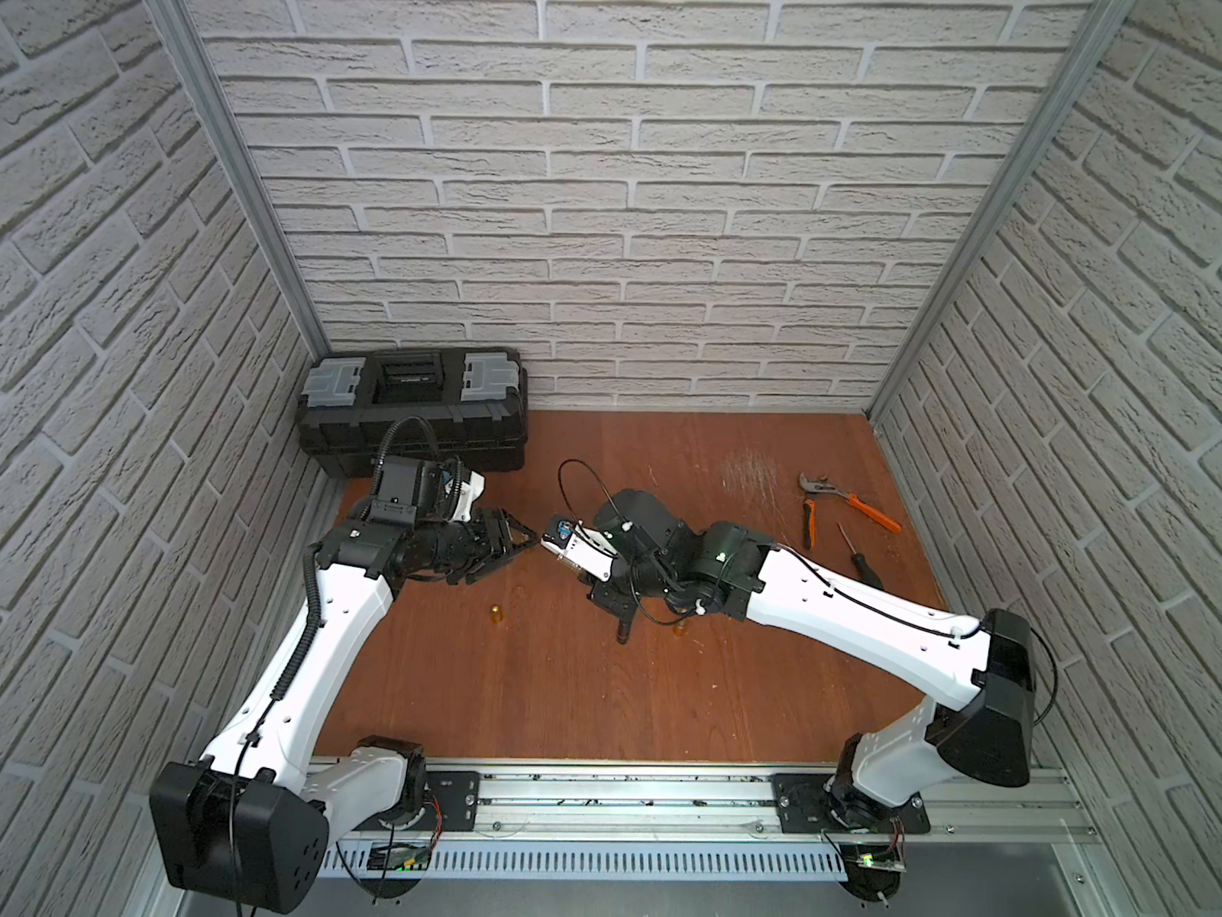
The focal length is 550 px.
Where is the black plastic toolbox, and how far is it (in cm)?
(382, 410), 99.0 cm
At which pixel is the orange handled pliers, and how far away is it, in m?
(819, 487), 1.087 m
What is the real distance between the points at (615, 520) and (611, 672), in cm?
42.8
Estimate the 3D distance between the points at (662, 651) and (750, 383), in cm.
63.1
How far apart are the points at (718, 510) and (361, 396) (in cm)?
70.2
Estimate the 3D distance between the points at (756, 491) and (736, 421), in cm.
19.7
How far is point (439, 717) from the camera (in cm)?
82.9
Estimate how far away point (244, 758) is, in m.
0.398
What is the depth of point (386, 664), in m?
0.874
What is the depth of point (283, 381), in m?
1.008
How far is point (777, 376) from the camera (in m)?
1.208
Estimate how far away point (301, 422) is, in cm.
97.8
